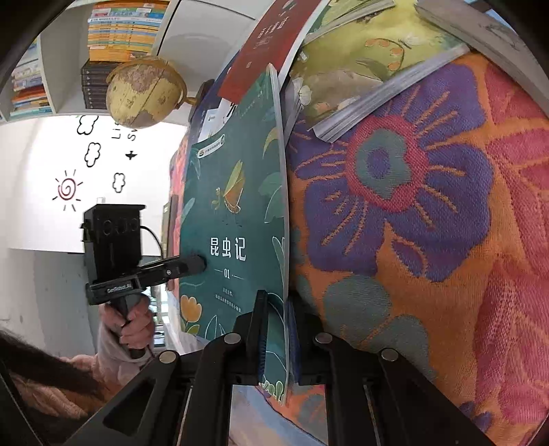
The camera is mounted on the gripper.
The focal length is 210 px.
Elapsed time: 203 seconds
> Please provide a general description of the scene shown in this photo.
The photo shows a wide-angle view of a surface covered with a colourful floral fabric, with several books lying on it. Black gripper fingers are positioned around a dark green book decorated with illustrations. In the background, a hand holds a device with a camera, near a white surface with doodles and shelves holding stacked items.
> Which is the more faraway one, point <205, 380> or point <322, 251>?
Point <322, 251>
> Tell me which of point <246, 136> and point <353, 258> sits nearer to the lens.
Point <353, 258>
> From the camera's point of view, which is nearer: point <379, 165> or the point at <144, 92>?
Point <379, 165>
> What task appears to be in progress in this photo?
The gripper appears to be picking up or placing a dark green book.
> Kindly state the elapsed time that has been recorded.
The recorded elapsed time is 203 seconds.
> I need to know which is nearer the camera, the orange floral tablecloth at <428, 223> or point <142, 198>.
The orange floral tablecloth at <428, 223>
